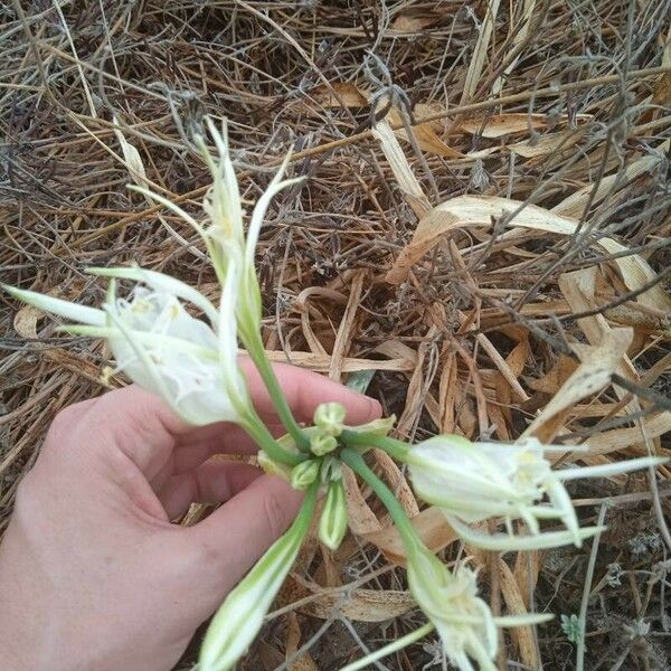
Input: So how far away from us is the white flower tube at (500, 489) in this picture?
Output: About 431 mm
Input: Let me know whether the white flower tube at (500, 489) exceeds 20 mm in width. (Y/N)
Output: Y
